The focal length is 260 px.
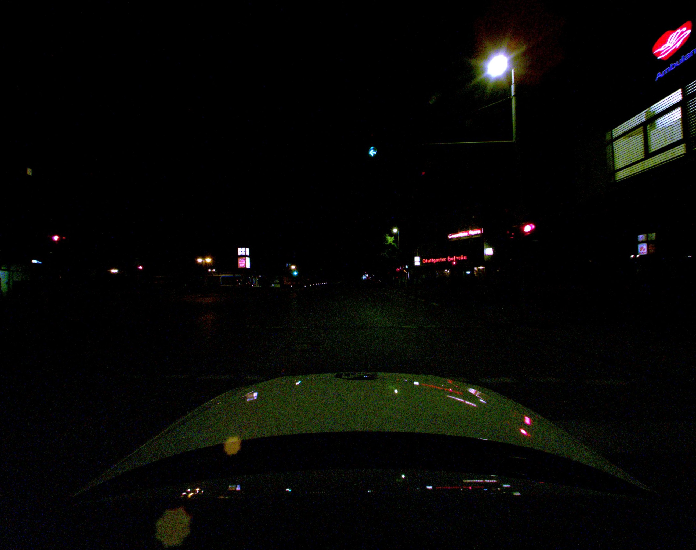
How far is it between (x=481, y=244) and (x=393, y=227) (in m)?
12.2

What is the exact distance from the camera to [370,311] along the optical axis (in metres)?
11.6

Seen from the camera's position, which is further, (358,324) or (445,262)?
(445,262)

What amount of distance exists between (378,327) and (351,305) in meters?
6.58

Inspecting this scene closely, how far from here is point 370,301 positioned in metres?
16.3

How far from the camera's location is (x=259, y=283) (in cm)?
5318

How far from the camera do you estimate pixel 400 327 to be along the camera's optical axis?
7.95 metres

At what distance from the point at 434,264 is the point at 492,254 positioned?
765cm

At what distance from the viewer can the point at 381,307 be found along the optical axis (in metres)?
13.2

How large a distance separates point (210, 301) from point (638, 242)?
26407 millimetres

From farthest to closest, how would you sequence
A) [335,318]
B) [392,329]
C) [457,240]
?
[457,240], [335,318], [392,329]

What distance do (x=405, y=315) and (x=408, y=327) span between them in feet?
8.49

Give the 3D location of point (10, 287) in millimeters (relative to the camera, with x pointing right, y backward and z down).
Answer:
(-32804, -24971, 1316)

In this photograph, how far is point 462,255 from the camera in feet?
114

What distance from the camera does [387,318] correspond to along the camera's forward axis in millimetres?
9472

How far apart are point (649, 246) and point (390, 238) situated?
27.7 metres

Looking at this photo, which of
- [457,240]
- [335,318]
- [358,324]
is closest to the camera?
[358,324]

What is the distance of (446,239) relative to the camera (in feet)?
121

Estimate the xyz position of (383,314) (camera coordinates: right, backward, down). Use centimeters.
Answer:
(125, -1053, 164)

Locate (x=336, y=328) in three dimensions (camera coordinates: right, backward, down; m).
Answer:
(-0.49, -7.83, 1.64)

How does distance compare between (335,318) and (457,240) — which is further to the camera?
(457,240)

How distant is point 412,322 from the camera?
893 centimetres
